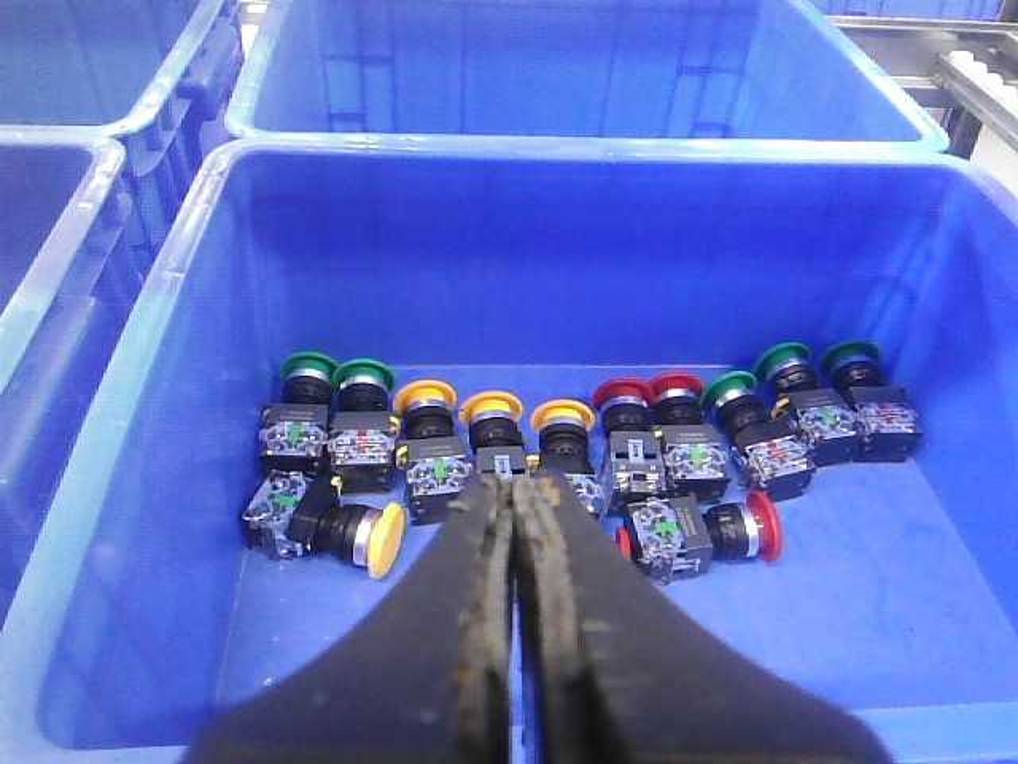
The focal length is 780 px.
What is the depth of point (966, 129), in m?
1.042
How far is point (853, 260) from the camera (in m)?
0.486
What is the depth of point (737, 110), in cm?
74.9
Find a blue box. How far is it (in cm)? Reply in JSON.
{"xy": [366, 72], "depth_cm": 71.0}
